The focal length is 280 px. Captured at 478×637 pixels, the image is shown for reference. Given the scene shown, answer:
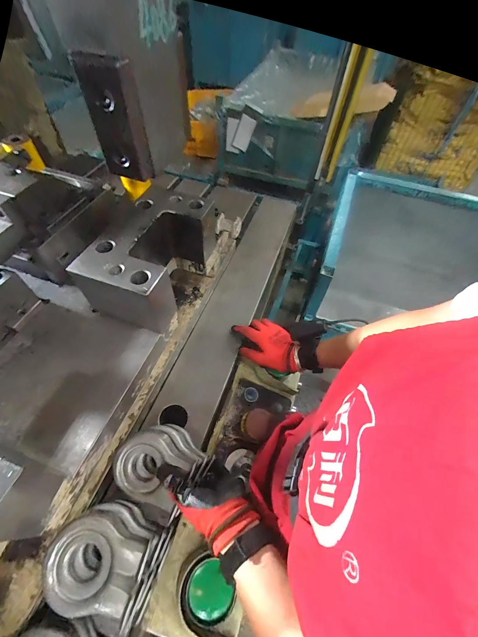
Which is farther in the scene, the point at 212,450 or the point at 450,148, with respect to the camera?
the point at 450,148

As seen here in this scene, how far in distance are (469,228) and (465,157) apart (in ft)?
3.481

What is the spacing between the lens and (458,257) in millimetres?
1194

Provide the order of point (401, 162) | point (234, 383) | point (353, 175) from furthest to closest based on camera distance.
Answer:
point (401, 162)
point (353, 175)
point (234, 383)

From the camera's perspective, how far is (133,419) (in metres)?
0.471

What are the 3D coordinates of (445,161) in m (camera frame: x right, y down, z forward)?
(1.351, -1.028, 1.799)

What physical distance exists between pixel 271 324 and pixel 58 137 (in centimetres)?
95.0

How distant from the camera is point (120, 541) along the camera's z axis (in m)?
0.348

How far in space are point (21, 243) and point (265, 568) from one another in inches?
22.30

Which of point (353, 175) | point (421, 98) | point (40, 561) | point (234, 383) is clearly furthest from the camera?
point (421, 98)

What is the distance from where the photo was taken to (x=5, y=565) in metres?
0.355

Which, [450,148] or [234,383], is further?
[450,148]

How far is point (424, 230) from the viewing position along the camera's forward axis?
1129 mm

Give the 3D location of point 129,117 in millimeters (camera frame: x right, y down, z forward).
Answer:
(-102, -187, 256)

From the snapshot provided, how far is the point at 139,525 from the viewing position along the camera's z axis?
15.08 inches

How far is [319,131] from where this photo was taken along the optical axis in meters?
1.212

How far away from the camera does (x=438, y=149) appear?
180.2 cm

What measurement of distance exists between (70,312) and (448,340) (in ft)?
1.713

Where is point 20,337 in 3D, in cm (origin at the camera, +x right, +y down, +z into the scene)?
(-34.6, 3.1, 43.6)

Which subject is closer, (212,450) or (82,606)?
(82,606)

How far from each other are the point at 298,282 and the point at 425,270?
3.393ft

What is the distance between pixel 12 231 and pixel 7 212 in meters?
0.029

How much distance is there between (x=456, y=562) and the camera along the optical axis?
5.35 inches
